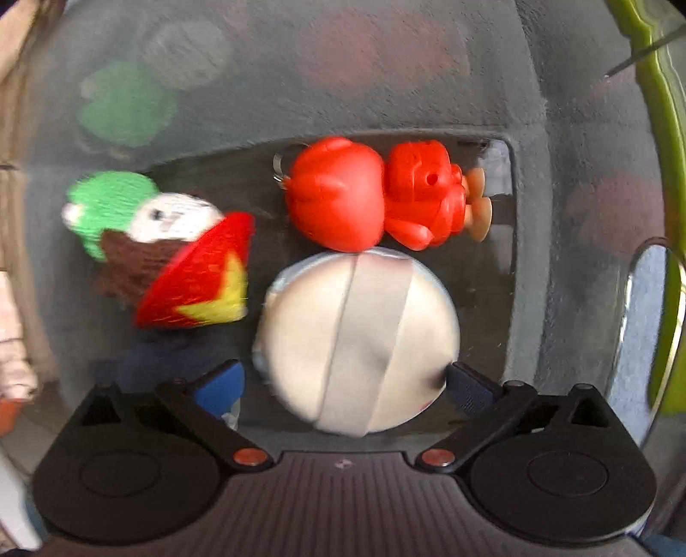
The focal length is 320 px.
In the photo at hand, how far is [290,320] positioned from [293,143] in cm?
13.0

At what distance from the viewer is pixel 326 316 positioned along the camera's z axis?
12.6 centimetres

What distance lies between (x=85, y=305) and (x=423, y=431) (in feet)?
1.127

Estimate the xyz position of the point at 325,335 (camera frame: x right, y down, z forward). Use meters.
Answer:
(-0.008, 0.016, 0.126)

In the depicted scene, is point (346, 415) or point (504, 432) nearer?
point (504, 432)

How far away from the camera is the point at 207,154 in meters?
0.202

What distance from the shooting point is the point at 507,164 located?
0.175 m

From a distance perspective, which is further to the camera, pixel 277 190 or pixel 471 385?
pixel 277 190

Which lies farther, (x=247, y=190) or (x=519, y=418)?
(x=247, y=190)

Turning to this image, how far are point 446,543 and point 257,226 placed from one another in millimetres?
206

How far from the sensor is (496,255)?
19.0 centimetres

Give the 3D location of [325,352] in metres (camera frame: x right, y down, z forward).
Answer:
(-0.008, 0.023, 0.126)

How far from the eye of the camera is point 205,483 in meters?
0.047

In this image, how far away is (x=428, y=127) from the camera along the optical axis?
0.180m

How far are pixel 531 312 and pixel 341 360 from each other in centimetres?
14.1

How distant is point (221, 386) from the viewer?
10.1 cm

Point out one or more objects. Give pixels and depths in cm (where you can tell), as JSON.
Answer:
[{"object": "dark glass worktop", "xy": [506, 309]}, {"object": "round white-and-grey soft pouch", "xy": [356, 339], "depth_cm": 12.6}, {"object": "green-rimmed clear tray", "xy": [665, 142]}]

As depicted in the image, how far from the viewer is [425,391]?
0.125 m
